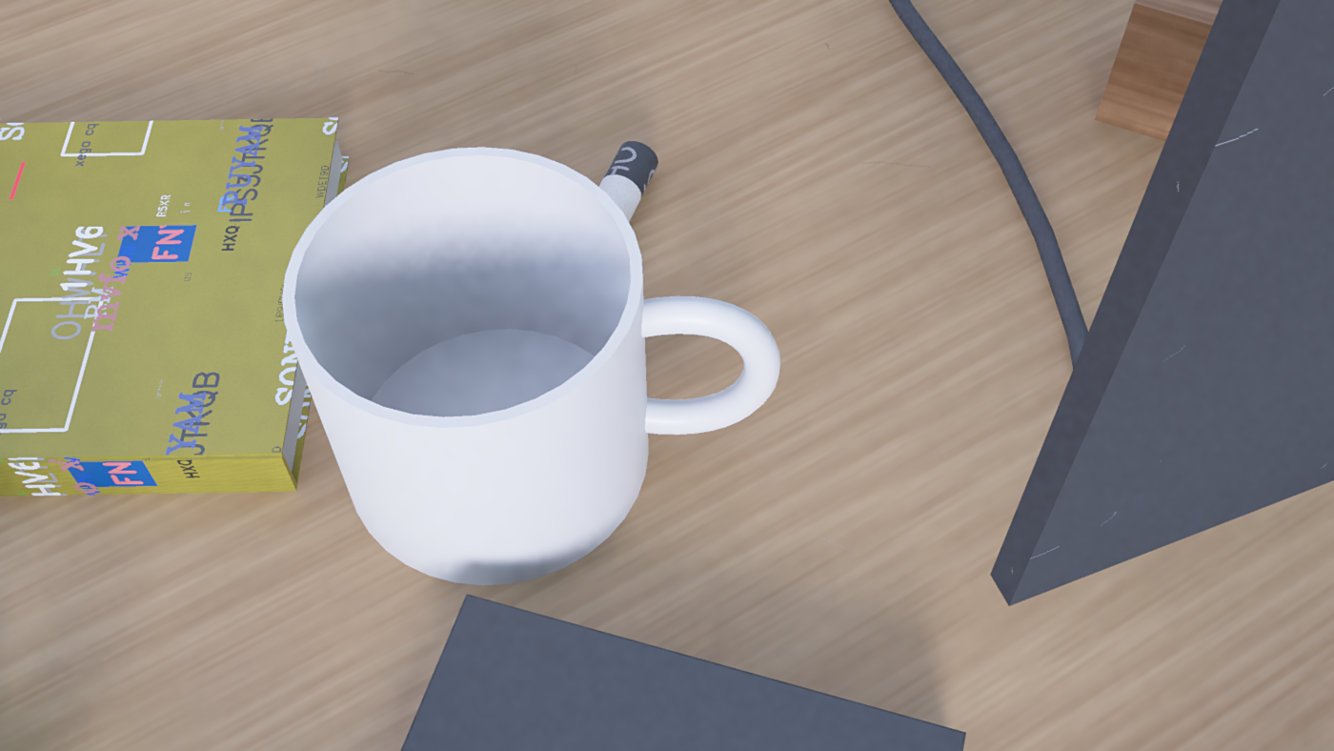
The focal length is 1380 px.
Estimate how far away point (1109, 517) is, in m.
0.271
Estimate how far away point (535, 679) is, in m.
0.350
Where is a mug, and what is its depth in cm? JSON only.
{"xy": [490, 331], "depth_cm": 43.6}
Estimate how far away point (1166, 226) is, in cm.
19.4
